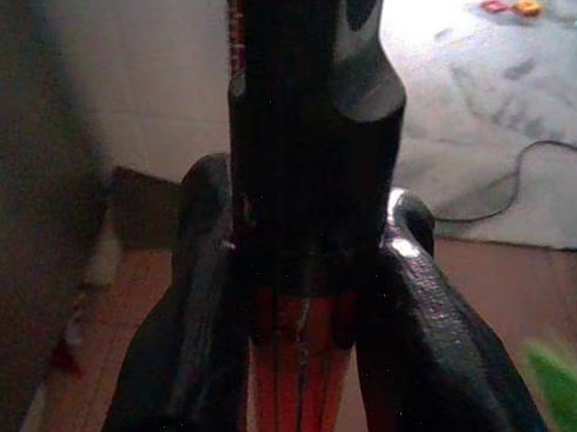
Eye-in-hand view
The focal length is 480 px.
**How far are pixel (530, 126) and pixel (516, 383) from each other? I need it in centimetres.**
138.0 centimetres

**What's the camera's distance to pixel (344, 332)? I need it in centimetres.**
8.7 centimetres

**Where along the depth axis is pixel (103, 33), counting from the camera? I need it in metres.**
0.739 metres

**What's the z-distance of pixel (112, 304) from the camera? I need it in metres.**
0.894 metres

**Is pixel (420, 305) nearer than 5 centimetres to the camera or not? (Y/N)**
N

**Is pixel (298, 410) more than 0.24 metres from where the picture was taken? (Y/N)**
N

